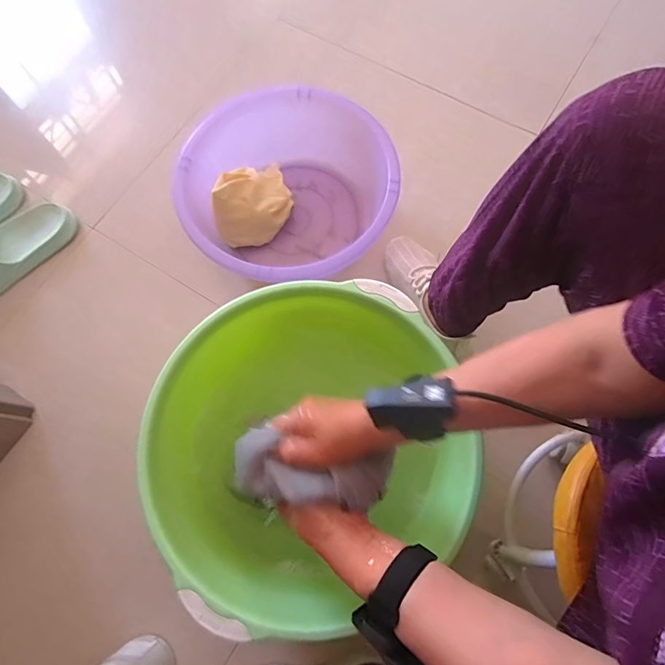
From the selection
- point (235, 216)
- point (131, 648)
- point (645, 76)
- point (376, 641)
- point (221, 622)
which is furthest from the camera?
point (235, 216)

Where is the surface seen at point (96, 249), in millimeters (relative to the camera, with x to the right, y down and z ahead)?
(-415, -146, 746)

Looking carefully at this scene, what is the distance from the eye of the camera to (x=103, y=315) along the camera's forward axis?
71.4 centimetres

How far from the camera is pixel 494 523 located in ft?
1.986

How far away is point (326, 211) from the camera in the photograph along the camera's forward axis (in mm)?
757

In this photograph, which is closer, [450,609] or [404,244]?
[450,609]

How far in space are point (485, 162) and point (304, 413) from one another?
62.3 cm

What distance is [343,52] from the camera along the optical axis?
2.799 feet

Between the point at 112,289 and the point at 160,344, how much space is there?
5.28 inches

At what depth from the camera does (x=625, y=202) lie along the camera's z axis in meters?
0.313

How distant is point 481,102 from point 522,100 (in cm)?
7.2

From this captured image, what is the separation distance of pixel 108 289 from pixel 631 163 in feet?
2.405

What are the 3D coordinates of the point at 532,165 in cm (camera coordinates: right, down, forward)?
(17.5, -14.6, 37.1)

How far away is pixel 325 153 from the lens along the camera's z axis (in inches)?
29.48

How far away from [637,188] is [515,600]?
0.514 metres

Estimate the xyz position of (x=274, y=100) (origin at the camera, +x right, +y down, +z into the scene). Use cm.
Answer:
(-9.7, -38.9, 71.3)

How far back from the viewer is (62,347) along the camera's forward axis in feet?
2.302

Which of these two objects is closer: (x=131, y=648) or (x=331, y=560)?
(x=331, y=560)

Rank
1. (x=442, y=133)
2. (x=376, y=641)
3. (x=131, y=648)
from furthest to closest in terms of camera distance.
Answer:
(x=442, y=133) > (x=131, y=648) > (x=376, y=641)

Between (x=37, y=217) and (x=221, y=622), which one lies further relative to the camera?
(x=37, y=217)

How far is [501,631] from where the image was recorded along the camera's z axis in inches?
11.98

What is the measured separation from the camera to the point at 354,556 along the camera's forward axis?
373mm

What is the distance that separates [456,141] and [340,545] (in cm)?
72.7
